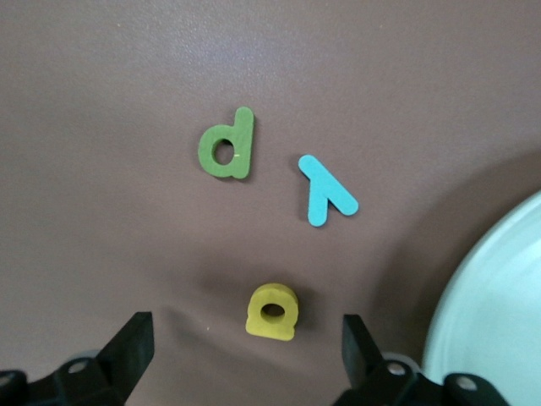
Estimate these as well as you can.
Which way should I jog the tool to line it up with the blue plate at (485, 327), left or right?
Right
